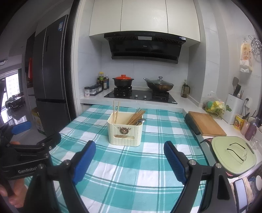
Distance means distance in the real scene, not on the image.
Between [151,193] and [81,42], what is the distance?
49.54 inches

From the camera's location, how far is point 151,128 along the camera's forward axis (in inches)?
24.46

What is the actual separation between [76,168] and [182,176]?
0.093 metres

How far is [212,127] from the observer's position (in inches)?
18.83

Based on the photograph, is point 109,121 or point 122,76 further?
point 122,76

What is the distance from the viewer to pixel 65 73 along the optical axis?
80.4 centimetres

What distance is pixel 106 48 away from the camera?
1225 mm

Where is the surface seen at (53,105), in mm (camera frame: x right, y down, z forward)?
(-959, -98, 1012)

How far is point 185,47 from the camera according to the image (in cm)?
101.8

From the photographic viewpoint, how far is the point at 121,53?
1134 millimetres

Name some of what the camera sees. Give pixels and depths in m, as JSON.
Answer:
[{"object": "lidded wok", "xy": [159, 85], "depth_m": 0.952}, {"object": "red-lidded pot", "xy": [123, 80], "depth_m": 1.050}, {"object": "gas hob", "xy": [140, 97], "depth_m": 1.054}, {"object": "wooden cutting board", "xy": [206, 123], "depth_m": 0.528}]

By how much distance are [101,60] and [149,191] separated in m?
1.548

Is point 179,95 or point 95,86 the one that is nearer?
point 95,86

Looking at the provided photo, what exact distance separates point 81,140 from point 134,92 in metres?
0.878

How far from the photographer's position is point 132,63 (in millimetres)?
1267

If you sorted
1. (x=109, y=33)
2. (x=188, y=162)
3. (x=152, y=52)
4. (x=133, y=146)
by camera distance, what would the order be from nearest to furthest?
(x=188, y=162), (x=133, y=146), (x=109, y=33), (x=152, y=52)

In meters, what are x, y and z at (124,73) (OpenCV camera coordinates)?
(-0.073, -0.566, 1.342)

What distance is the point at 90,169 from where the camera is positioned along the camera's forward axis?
33.5 cm
